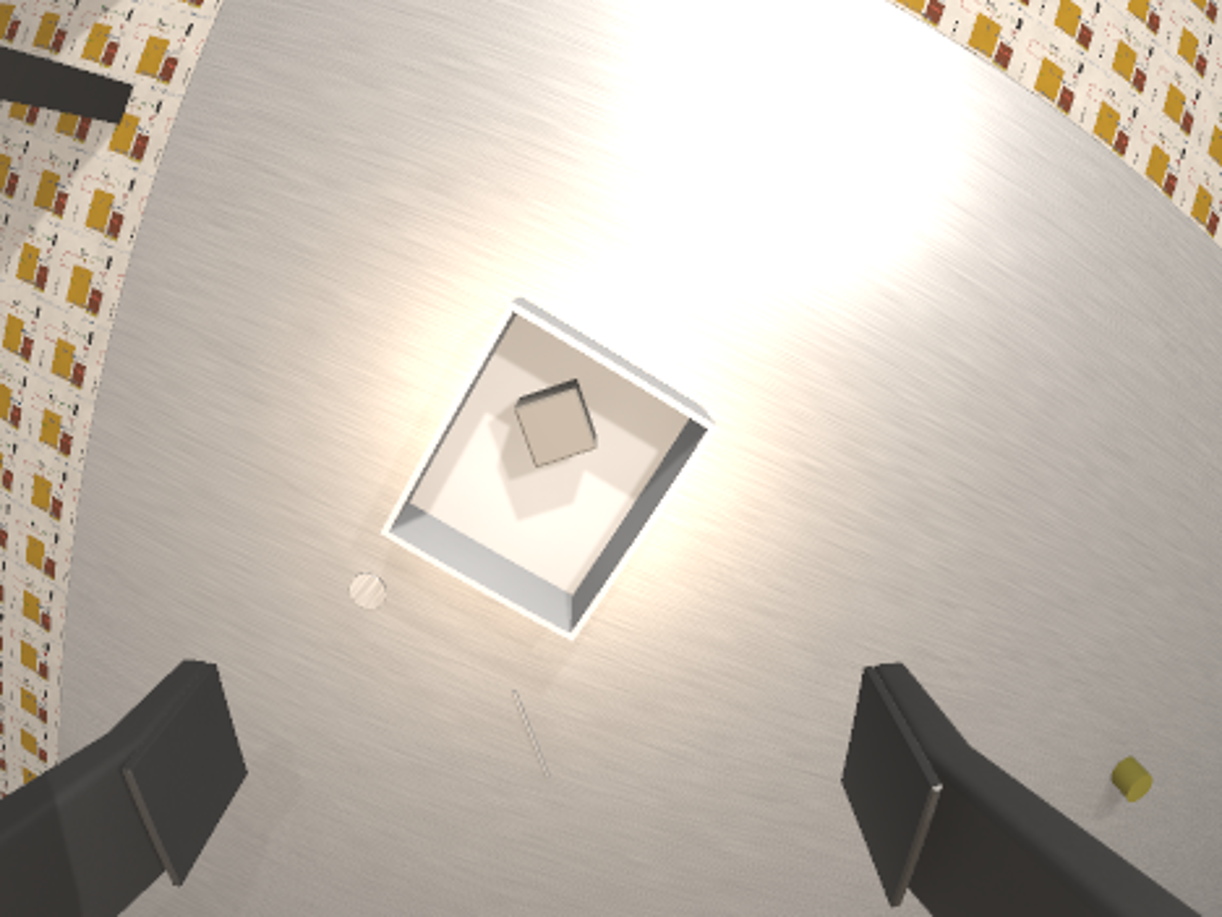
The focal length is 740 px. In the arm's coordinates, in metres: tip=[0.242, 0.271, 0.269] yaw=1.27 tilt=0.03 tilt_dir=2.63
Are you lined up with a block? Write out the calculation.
Block: pixel (554, 424)
Spot straight below the gripper: (573, 398)
Error right in the picture ≈ -0.010 m
Error up in the picture ≈ -0.012 m
Picture right, in the arm's axes = (cos(yaw), sin(yaw)) = (cos(1.27), sin(1.27)) = (0.296, 0.955)
Picture up, in the arm's axes = (-sin(yaw), cos(yaw)) = (-0.955, 0.296)
Move = error right × picture right + error up × picture up = -0.010 × (0.296, 0.955) + (-0.012) × (-0.955, 0.296) = (0.009, -0.013) m
Goal = tip + move = (0.242, 0.271) + (0.009, -0.013) = (0.251, 0.258) m
Distance to move = √(0.009² + (-0.013)²) = 0.016 m
Lined up (within 0.02 m)? 0.016 < 0.02, so yes
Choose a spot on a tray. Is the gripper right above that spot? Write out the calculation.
Tray: pixel (562, 508)
Spot straight below the gripper: (573, 398)
Error right in the picture ≈ -0.008 m
Error up in the picture ≈ -0.065 m
Picture right, in the arm's axes = (cos(yaw), sin(yaw)) = (cos(1.27), sin(1.27)) = (0.296, 0.955)
Picture up, in the arm's axes = (-sin(yaw), cos(yaw)) = (-0.955, 0.296)
Move = error right × picture right + error up × picture up = -0.008 × (0.296, 0.955) + (-0.065) × (-0.955, 0.296) = (0.060, -0.027) m
Goal = tip + move = (0.242, 0.271) + (0.060, -0.027) = (0.302, 0.244) m
Distance to move = √(0.060² + (-0.027)²) = 0.066 m
Lined up (within 0.02 m)? 0.066 ≥ 0.02, so no
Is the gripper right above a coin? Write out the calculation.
Coin: pixel (366, 591)
Spot straight below the gripper: (573, 398)
Error right in the picture ≈ -0.125 m
Error up in the picture ≈ -0.118 m
Picture right, in the arm's axes = (cos(yaw), sin(yaw)) = (cos(1.27), sin(1.27)) = (0.296, 0.955)
Picture up, in the arm's axes = (-sin(yaw), cos(yaw)) = (-0.955, 0.296)
Move = error right × picture right + error up × picture up = -0.125 × (0.296, 0.955) + (-0.118) × (-0.955, 0.296) = (0.076, -0.154) m
Goal = tip + move = (0.242, 0.271) + (0.076, -0.154) = (0.318, 0.117) m
Distance to move = √(0.076² + (-0.154)²) = 0.172 m
Lined up (within 0.02 m)? 0.172 ≥ 0.02, so no
